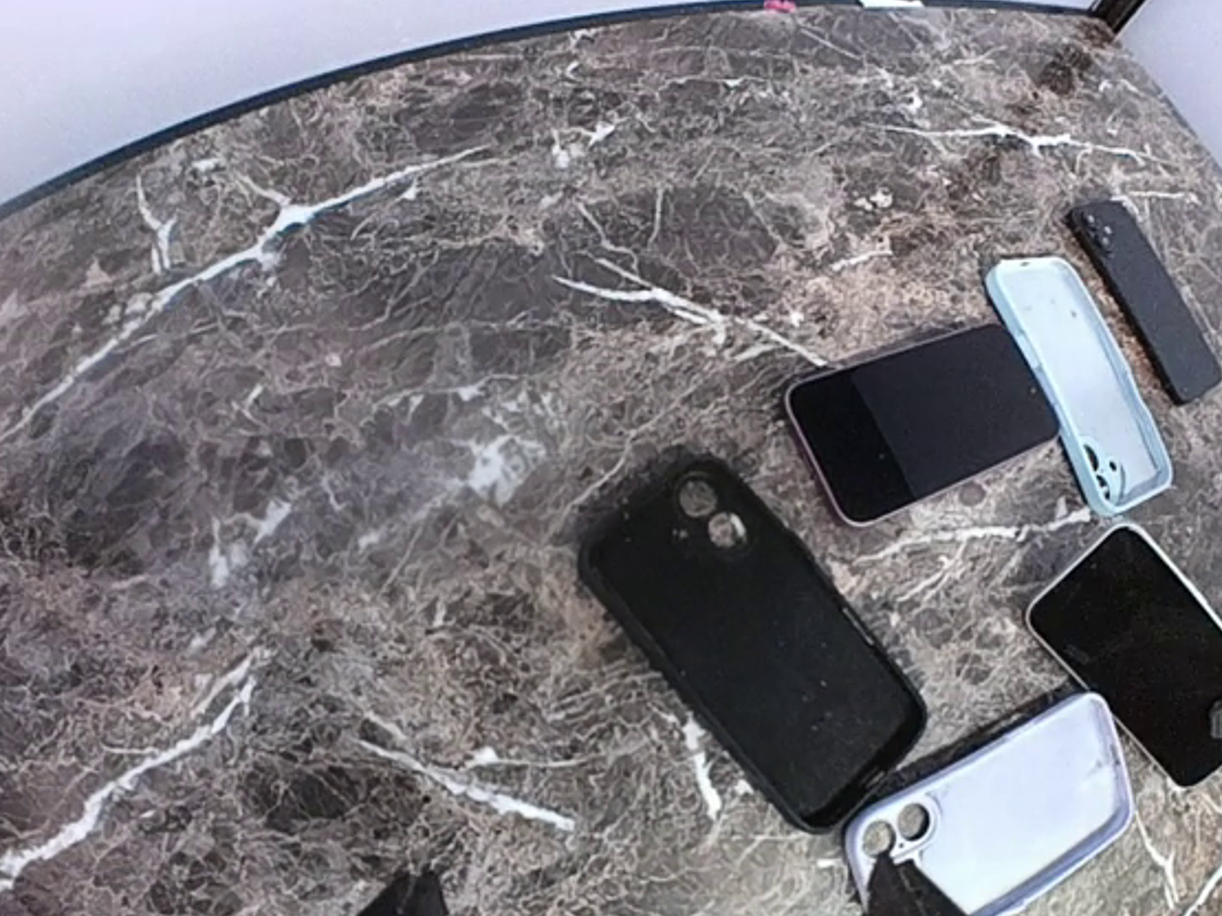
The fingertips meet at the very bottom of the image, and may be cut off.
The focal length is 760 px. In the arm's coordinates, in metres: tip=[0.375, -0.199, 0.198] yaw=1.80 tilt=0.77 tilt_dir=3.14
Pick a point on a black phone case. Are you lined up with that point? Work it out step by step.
Black phone case: pixel (743, 626)
Spot straight below the gripper: (551, 815)
Error right in the image ≈ 0.075 m
Error up in the image ≈ 0.072 m
Image right, in the arm's axes = (cos(yaw), sin(yaw)) = (cos(1.80), sin(1.80)) = (-0.227, 0.974)
Image up, in the arm's axes = (-sin(yaw), cos(yaw)) = (-0.974, -0.227)
Move = error right × image right + error up × image up = 0.075 × (-0.227, 0.974) + 0.072 × (-0.974, -0.227) = (-0.087, 0.057) m
New position = tip + move = (0.375, -0.199) + (-0.087, 0.057) = (0.288, -0.142) m
Length of the move = √((-0.087)² + 0.057²) = 0.104 m
Lined up (within 0.02 m)? 0.104 ≥ 0.02, so no
